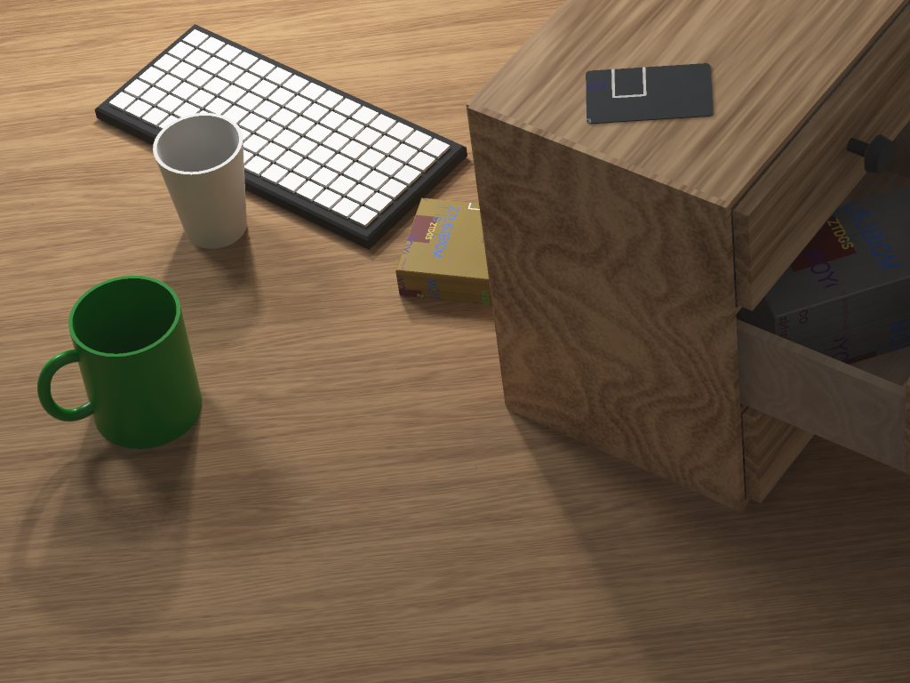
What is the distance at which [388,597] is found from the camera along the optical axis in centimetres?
218.0

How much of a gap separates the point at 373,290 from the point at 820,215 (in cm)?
44.4

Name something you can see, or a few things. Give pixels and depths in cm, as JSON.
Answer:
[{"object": "keyboard", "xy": [291, 134], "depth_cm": 251.3}, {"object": "mug", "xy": [130, 364], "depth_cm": 223.9}]

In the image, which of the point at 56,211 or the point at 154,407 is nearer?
the point at 154,407

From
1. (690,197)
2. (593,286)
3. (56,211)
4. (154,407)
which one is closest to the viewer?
(690,197)

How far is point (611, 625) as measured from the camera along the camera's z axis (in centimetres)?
214.2

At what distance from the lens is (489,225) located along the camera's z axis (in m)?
2.154

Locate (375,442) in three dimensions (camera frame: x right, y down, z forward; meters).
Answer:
(-0.060, 0.076, 2.286)

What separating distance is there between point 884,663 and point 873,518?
5.22 inches

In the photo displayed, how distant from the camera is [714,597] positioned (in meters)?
2.150

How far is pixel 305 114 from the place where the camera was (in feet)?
8.297

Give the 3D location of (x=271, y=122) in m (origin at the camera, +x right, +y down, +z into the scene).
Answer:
(-0.154, -0.183, 2.531)

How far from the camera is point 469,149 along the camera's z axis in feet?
8.213

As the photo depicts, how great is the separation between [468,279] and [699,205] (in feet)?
1.293

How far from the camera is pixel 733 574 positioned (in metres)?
2.163

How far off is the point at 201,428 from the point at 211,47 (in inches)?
16.90

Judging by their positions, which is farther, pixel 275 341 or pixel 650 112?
pixel 275 341

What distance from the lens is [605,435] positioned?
2.241 m
